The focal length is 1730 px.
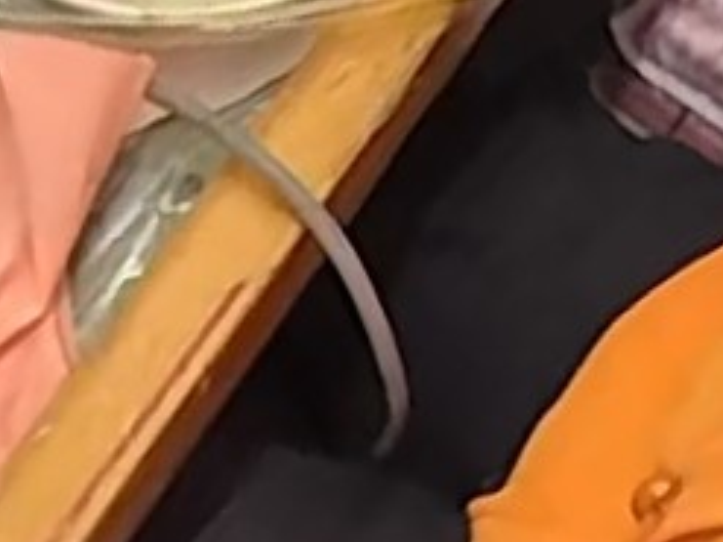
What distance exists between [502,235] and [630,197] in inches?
1.69

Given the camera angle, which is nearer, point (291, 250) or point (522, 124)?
point (291, 250)

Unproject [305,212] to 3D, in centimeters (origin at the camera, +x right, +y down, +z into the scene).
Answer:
(-1.4, -1.5, 44.9)

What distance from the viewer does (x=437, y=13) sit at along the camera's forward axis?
0.475m

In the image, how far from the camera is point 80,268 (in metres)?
0.461

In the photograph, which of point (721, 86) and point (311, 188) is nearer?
point (311, 188)

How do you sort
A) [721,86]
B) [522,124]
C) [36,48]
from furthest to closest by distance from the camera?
[721,86]
[522,124]
[36,48]

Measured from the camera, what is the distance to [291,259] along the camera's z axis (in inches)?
17.53

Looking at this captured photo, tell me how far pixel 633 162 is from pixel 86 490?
24.8 centimetres

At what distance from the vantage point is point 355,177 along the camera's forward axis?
0.463 meters

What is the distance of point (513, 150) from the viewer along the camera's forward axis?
586 millimetres

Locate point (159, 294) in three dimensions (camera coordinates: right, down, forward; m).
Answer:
(-0.051, 0.006, 0.438)

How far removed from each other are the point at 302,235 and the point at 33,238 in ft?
0.226

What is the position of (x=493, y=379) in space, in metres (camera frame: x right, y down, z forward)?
(0.042, 0.034, 0.552)

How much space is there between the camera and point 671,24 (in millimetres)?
802

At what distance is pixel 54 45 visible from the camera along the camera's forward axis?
43.6 cm

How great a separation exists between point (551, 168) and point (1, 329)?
8.37 inches

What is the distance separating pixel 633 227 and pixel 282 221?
0.503ft

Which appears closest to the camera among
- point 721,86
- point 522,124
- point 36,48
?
point 36,48

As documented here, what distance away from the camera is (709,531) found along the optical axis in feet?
0.951

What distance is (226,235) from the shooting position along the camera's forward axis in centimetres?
44.6

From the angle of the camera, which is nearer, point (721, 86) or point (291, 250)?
point (291, 250)

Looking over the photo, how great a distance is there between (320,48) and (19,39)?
84 mm
